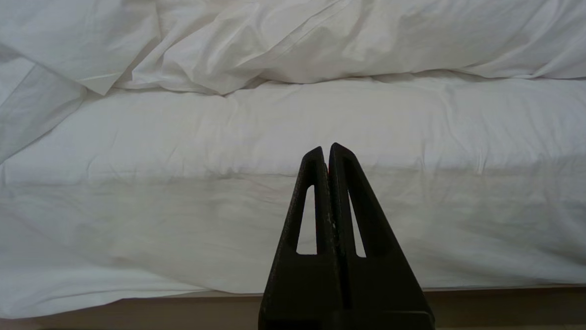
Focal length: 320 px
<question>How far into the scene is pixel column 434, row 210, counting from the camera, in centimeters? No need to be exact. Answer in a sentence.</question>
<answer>That's 42 centimeters.</answer>
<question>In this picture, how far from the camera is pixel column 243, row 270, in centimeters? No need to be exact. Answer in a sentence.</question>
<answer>Its depth is about 48 centimeters.</answer>
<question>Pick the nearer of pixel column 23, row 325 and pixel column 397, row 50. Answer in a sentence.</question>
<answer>Pixel column 397, row 50 is the nearer one.</answer>
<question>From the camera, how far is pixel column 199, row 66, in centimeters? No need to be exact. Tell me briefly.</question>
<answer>Estimated at 42 centimeters.</answer>
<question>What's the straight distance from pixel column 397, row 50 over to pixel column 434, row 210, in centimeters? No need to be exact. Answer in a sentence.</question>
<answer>They're about 22 centimeters apart.</answer>
